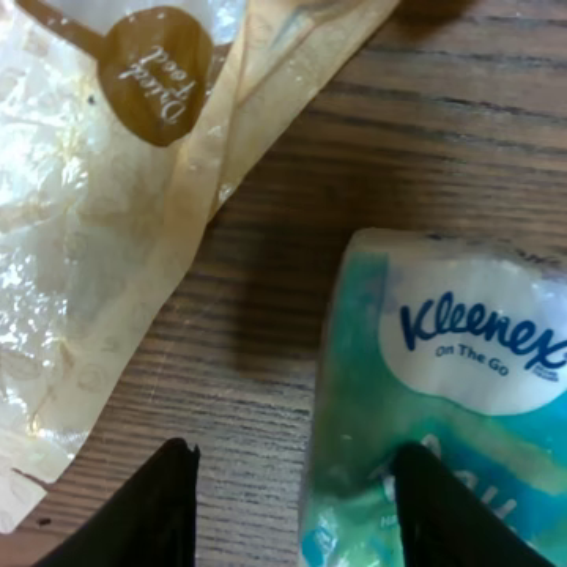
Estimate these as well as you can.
gripper translation to the teal packet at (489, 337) = 2.8 centimeters to the right, then 2.9 centimeters up, then 0.2 centimeters back
